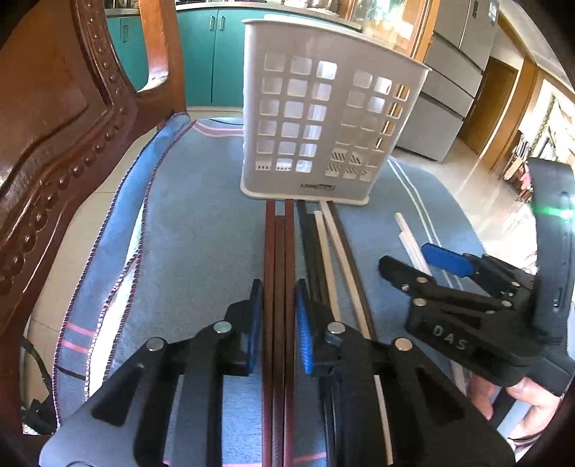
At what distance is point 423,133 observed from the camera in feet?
4.05

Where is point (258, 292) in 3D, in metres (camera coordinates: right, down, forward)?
(-0.010, 0.031, 0.111)

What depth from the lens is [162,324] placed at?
0.11 m

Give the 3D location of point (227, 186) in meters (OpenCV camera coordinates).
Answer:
(-0.044, -0.040, 0.183)

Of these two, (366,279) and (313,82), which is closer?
(313,82)

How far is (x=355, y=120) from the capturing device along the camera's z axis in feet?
0.44

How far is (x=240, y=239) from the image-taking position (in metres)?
0.16

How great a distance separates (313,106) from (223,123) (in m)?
0.16

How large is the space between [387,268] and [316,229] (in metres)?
0.06

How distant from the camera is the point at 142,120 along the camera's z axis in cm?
15.9

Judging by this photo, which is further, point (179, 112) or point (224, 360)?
point (179, 112)

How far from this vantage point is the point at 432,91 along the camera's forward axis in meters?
0.98

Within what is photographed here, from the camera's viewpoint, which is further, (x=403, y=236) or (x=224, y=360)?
(x=403, y=236)

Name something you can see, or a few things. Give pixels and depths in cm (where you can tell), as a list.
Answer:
- grey refrigerator [453, 71]
- blue cloth [201, 244]: 14.9 cm
- reddish-brown chopsticks [279, 258]: 14.4 cm
- white perforated utensil basket [323, 126]: 13.9 cm

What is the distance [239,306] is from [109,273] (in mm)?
97

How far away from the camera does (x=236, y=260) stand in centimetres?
14.6

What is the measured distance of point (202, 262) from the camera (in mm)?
141

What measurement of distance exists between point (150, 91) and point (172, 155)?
7.3 centimetres
